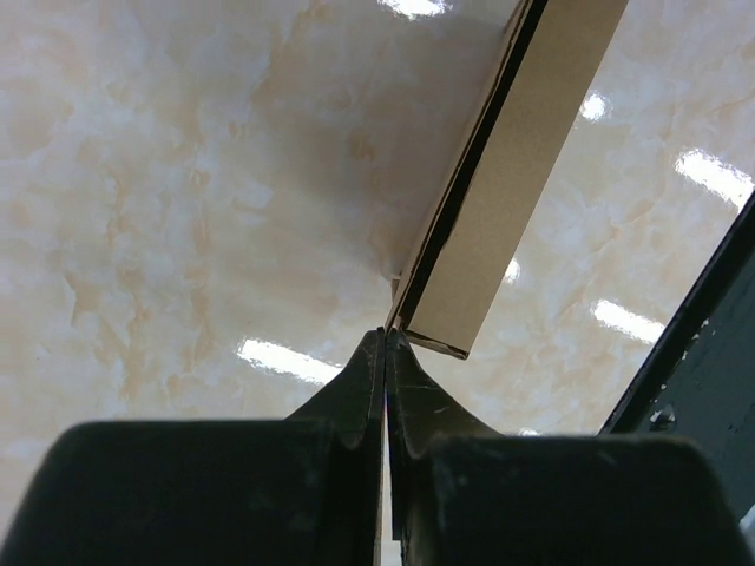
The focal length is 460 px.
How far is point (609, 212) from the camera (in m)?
0.25
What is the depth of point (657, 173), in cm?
24.4
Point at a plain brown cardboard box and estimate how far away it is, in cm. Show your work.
Pixel: (557, 41)
Edges: (464, 146), (545, 182)
Size in the image = √((545 − 464)² + (182 − 146)²) = 89 px
Actual size ≈ 2.9 cm
Distance = focal length × actual size ÷ size in the image = 460 × 2.9 ÷ 89 = 15.0 cm
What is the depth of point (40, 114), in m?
0.20
